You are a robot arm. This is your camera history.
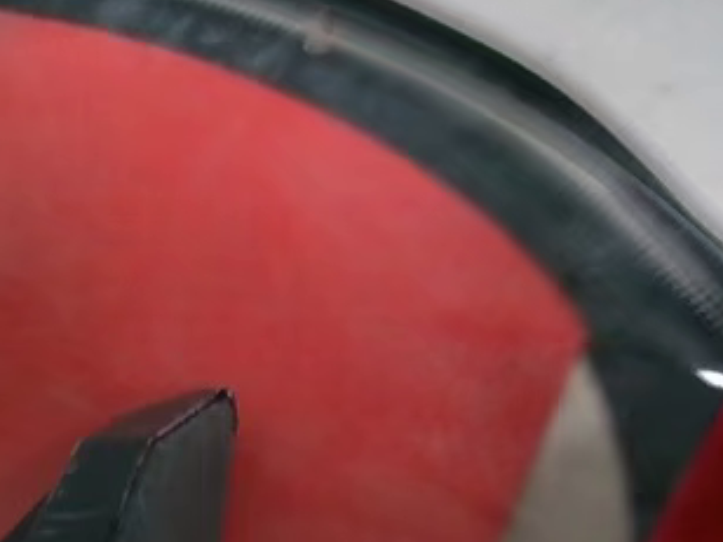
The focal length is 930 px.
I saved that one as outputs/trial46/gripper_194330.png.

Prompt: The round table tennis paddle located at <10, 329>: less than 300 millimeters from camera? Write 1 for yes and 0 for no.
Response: 1

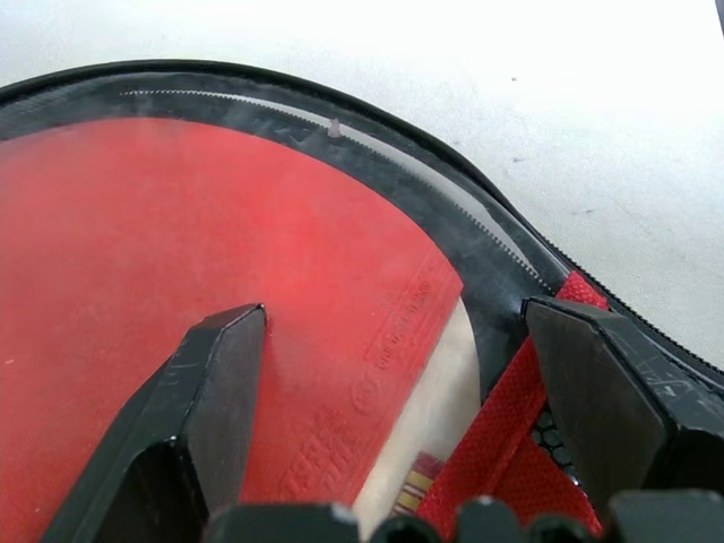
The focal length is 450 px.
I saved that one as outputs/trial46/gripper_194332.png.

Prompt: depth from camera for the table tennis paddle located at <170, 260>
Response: 114 millimeters

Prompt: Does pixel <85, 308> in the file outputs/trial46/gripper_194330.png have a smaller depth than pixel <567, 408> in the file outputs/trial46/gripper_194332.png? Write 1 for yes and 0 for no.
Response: 0

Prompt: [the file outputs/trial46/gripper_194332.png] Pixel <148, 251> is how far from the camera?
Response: 115 millimeters

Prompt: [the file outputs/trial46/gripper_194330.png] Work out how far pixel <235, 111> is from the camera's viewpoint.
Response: 131 millimeters

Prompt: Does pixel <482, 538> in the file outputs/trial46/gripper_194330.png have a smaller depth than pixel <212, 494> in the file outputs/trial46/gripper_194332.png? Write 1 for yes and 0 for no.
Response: 0

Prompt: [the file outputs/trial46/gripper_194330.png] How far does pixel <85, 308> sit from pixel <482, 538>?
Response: 57 millimeters

